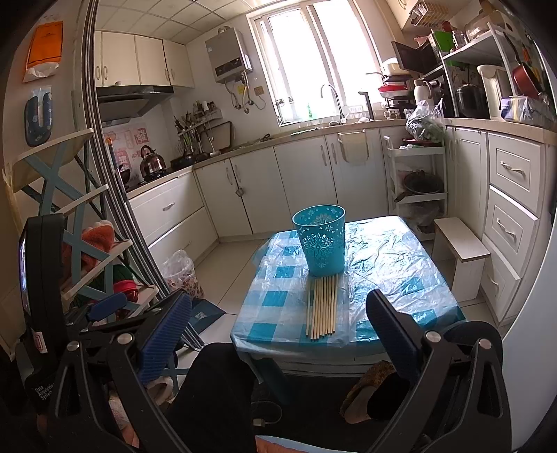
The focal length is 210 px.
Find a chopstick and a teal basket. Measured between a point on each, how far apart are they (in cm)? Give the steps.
Chopstick: pixel (320, 313), depth ≈ 43.2 cm
Teal basket: pixel (320, 225), depth ≈ 47.3 cm
Offset in the image plane ≈ 18.9 cm
Depth offset = 47.3 − 43.2 = 4.1 cm
Straight-line distance = √(offset in the image plane² + depth offset²) = √(18.9² + 4.1²) = 19.3 cm
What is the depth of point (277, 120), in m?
1.82
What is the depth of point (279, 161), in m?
1.46
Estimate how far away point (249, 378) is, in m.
0.40
